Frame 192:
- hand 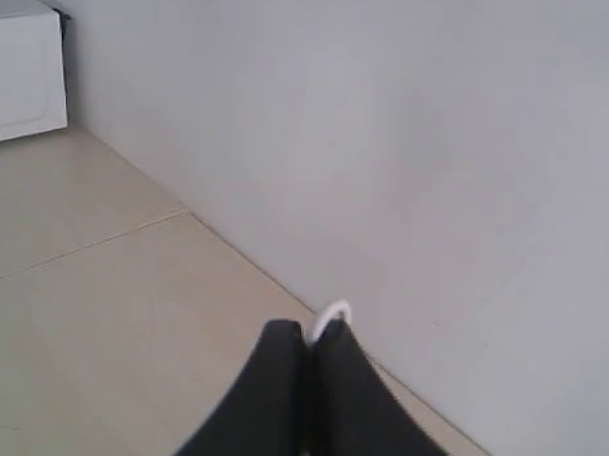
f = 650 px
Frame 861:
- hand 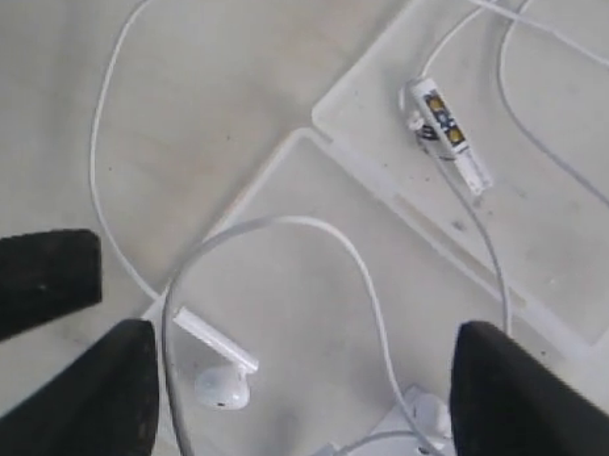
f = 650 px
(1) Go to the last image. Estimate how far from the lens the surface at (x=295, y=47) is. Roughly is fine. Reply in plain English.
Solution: The range from the camera to the surface at (x=295, y=47) is 0.18 m.
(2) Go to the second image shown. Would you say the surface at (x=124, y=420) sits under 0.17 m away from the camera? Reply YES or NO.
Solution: YES
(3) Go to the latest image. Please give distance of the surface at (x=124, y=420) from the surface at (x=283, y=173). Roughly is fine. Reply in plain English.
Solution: A string stretched from the surface at (x=124, y=420) to the surface at (x=283, y=173) would measure 0.10 m.
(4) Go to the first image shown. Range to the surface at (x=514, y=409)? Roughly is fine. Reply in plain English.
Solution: The camera depth at the surface at (x=514, y=409) is 0.77 m.
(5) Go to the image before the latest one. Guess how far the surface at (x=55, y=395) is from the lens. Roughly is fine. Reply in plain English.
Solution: In camera coordinates, the surface at (x=55, y=395) has a depth of 0.82 m.
